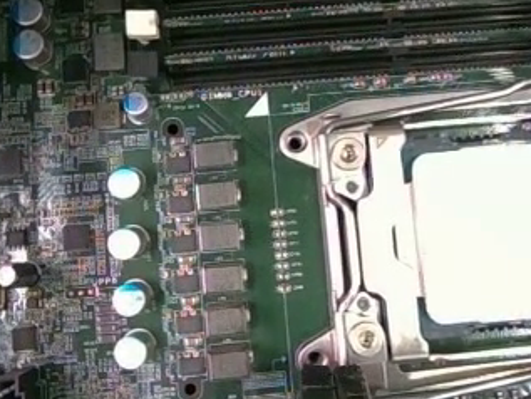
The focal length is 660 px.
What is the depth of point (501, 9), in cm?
18.1
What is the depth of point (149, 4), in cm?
16.3
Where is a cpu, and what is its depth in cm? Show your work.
Location: (498, 227)
Endpoints: (492, 144), (511, 321)
Apparent size = √((511 - 492)² + (321 - 144)²) = 178 px
True size ≈ 4.4 cm
Depth = focal length · true size / apparent size = 660 · 4.4 / 178 = 16.3 cm
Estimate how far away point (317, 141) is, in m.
0.17
